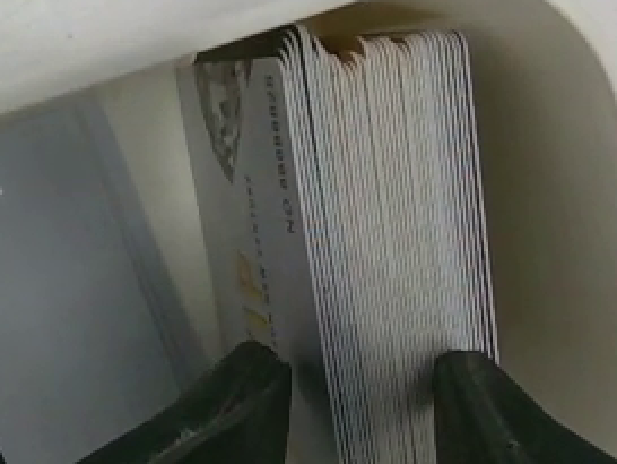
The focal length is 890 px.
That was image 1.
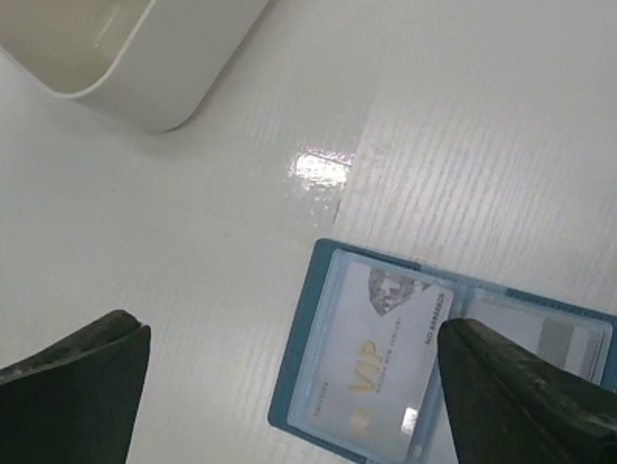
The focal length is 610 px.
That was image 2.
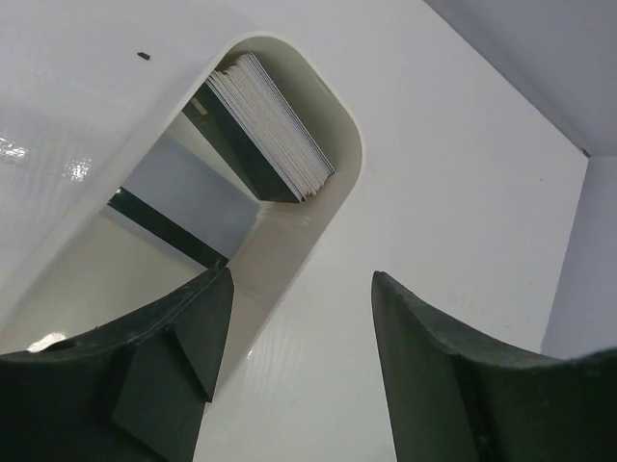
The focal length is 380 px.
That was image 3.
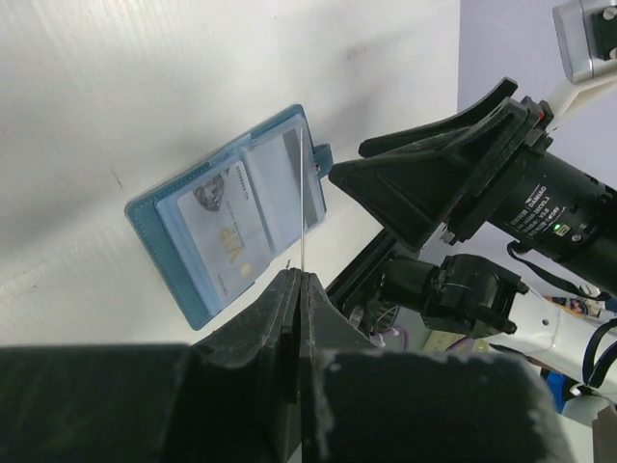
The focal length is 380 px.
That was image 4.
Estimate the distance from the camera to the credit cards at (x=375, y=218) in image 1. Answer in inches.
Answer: around 5.3 inches
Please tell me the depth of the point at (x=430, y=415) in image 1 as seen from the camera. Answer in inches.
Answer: around 5.7 inches
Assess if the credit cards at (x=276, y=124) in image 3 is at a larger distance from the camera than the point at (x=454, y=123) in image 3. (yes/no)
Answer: no
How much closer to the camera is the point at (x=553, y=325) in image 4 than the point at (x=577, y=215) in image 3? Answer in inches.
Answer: 9.6 inches
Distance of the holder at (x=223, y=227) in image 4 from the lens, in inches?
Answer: around 9.8 inches
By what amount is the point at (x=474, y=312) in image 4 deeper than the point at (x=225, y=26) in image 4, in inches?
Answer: around 5.9 inches
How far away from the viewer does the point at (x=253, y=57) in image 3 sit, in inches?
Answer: around 7.5 inches
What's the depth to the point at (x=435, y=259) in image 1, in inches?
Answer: around 5.5 inches
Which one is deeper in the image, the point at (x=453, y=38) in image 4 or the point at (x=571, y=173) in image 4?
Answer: the point at (x=453, y=38) in image 4
